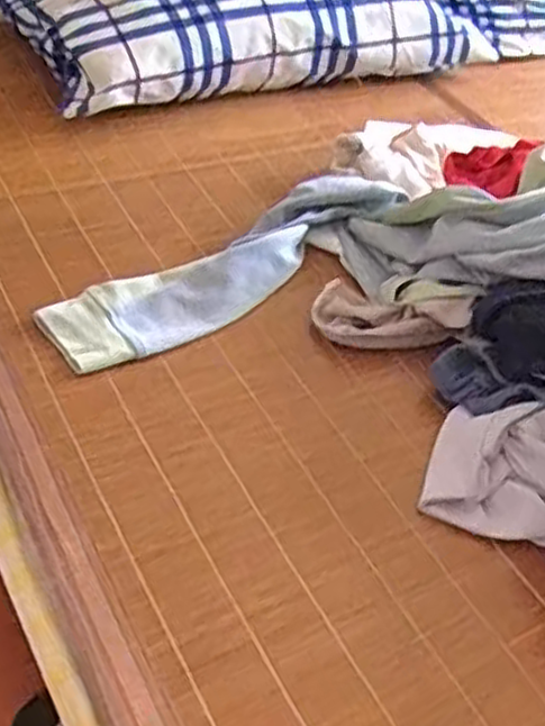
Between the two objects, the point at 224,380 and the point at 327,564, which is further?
the point at 224,380

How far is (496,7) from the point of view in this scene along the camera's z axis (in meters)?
1.30

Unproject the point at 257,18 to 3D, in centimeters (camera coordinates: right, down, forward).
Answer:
(-1.7, -43.5, 103.5)

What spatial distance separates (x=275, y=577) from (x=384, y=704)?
0.376 ft

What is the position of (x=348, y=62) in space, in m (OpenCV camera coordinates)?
(0.106, -0.411, 1.109)

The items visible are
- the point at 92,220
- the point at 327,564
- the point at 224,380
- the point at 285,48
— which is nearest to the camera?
the point at 327,564

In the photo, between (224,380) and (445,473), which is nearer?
(445,473)

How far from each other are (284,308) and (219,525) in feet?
0.83

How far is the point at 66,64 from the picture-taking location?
0.99 meters

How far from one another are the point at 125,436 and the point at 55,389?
0.08 meters

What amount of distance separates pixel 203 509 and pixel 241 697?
0.485 ft

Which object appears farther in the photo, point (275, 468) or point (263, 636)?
point (275, 468)

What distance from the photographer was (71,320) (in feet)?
2.42

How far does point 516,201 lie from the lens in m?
0.76

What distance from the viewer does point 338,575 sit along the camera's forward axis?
0.58m

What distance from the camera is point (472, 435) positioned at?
65.1cm

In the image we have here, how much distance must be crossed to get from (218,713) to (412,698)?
0.415 feet

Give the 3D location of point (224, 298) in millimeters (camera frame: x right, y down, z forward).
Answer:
(-45, -62, 784)

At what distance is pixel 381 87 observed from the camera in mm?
1163

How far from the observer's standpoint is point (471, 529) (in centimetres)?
61.6

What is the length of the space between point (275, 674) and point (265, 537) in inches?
4.23

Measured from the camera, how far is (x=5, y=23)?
3.606 ft

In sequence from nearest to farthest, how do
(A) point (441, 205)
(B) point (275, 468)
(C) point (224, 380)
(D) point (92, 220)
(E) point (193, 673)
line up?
(E) point (193, 673)
(B) point (275, 468)
(C) point (224, 380)
(A) point (441, 205)
(D) point (92, 220)
